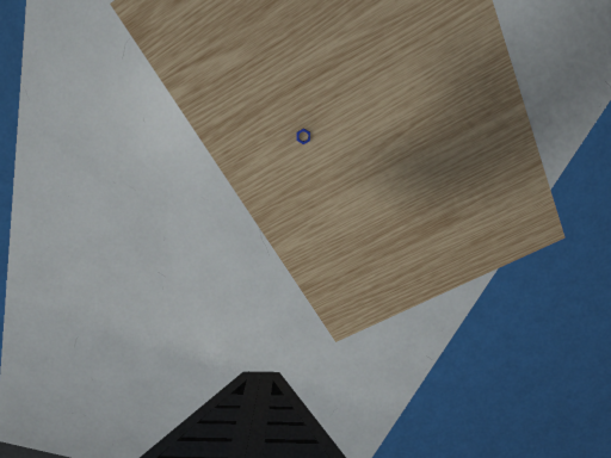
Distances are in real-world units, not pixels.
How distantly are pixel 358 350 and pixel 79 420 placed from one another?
0.392 meters

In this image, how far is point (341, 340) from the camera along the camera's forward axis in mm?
417

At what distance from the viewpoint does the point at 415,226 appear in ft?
1.186

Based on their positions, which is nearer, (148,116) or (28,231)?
(148,116)

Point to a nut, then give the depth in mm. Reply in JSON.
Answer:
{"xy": [307, 140], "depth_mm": 321}

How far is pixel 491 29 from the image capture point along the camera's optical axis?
0.294m

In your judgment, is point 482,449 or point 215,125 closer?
point 215,125

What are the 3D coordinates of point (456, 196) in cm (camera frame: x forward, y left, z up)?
(35.0, -15.5, 3.4)

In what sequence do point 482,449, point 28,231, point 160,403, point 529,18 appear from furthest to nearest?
point 482,449 > point 160,403 > point 28,231 > point 529,18

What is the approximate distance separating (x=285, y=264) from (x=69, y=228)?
0.231m

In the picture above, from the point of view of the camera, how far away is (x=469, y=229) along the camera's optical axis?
0.364 metres

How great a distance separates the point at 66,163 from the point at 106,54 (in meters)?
0.114

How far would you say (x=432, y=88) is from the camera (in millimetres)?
311

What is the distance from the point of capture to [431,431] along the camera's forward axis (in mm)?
1654

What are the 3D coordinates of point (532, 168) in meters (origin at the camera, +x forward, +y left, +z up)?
(0.340, -0.227, 0.060)

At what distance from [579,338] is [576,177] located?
0.733 metres

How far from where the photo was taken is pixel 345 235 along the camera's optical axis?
1.197 ft

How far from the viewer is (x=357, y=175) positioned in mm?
341
